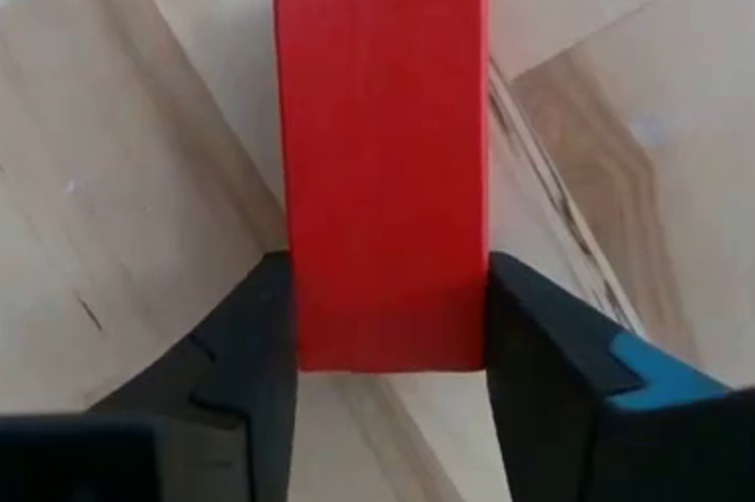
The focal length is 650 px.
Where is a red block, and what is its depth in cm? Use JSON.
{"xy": [383, 36], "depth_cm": 8.8}
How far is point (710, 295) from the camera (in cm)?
10.4
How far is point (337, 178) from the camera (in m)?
0.092
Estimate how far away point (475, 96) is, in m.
0.091
